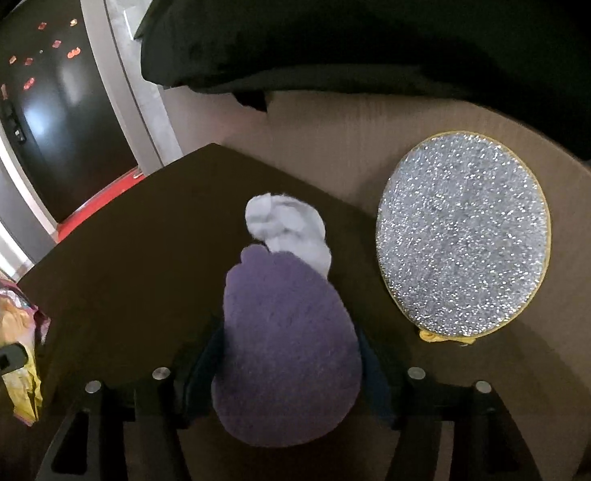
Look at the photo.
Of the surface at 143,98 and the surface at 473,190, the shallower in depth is the surface at 473,190.
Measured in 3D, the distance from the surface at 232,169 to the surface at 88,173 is 202.9 cm.
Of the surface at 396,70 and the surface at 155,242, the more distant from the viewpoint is the surface at 155,242.
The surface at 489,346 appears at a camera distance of 10.3 cm.
